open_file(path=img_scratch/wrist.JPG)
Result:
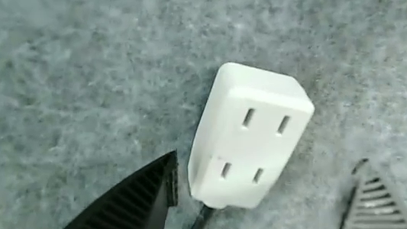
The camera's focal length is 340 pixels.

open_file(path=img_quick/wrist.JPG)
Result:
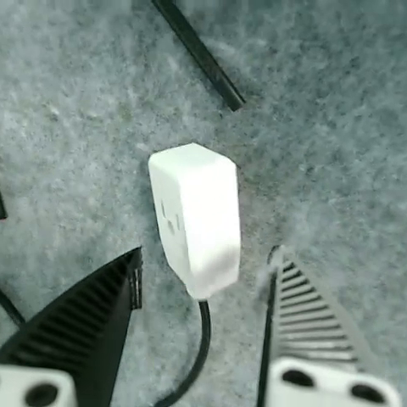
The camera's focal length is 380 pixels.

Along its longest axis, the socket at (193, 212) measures 2.1 inches.
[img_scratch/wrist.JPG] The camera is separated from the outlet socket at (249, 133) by 4.3 inches.
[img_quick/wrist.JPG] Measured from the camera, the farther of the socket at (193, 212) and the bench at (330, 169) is the bench.
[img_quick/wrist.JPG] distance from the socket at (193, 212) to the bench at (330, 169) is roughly 2.3 inches
